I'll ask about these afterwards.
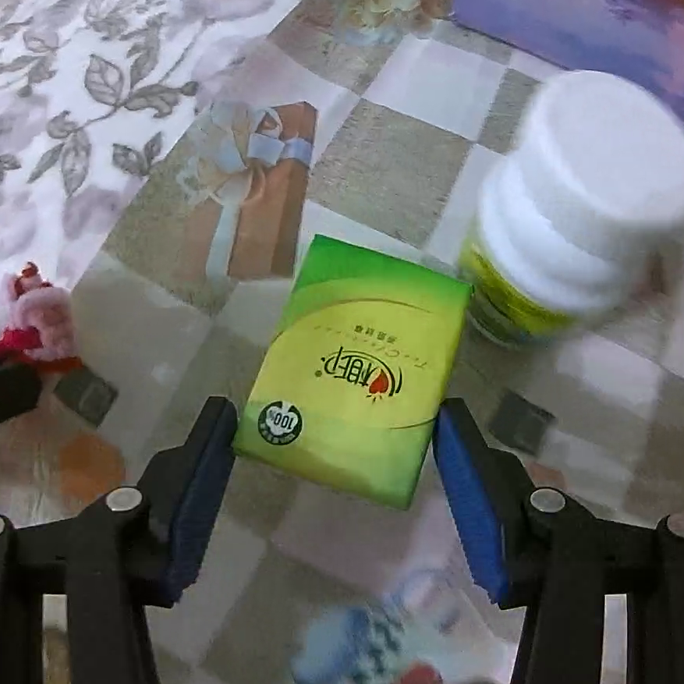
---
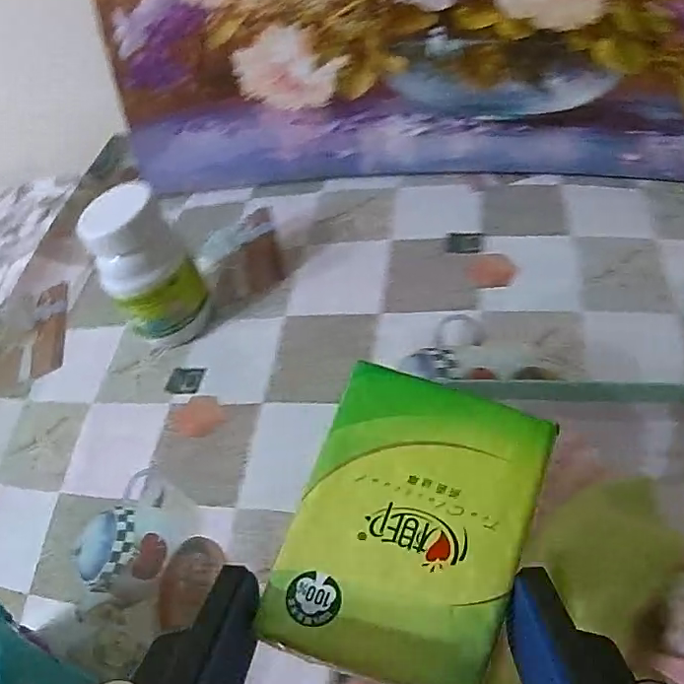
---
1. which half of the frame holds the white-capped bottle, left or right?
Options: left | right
left
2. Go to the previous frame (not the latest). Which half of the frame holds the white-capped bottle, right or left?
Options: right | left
right
